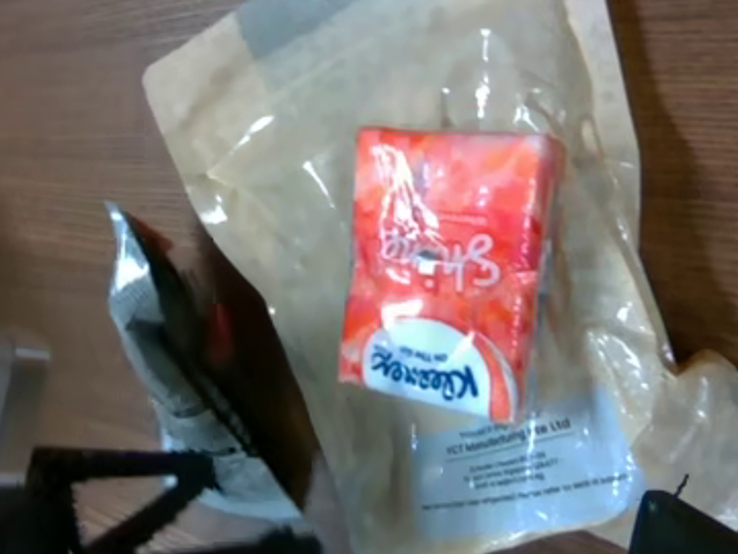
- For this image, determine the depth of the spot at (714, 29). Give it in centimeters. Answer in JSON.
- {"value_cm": 18.9}
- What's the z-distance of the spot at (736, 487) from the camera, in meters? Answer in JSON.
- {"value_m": 0.184}
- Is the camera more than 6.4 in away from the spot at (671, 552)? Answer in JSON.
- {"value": false}
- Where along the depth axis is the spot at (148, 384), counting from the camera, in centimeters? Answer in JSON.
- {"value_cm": 26.5}
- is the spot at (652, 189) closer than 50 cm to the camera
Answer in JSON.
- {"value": true}
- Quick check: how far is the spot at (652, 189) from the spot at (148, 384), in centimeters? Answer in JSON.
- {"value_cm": 19.8}
